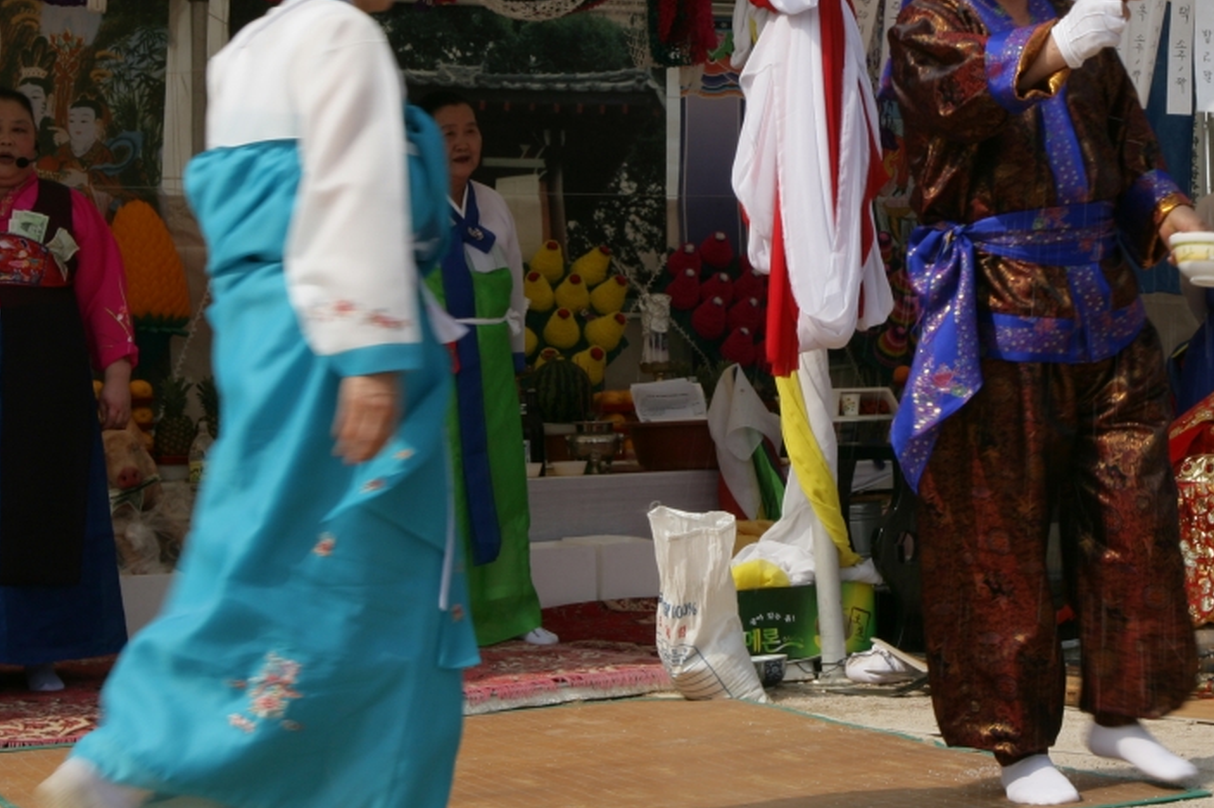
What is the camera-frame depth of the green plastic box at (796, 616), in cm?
544.1
